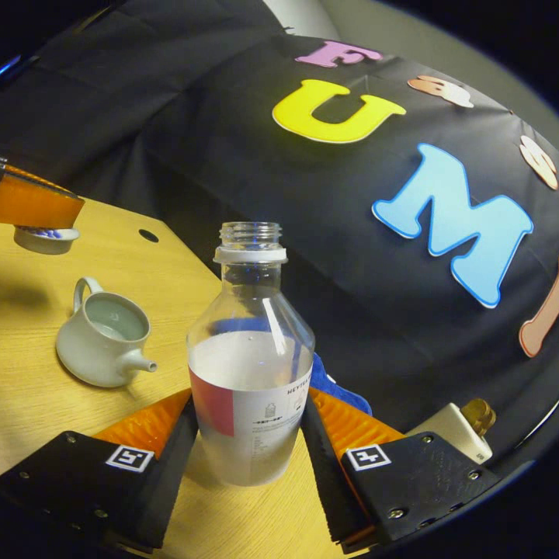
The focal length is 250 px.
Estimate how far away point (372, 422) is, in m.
0.088
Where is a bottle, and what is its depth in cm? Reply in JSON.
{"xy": [251, 340], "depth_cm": 9.3}
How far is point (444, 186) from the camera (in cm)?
39.0
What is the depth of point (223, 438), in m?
0.097
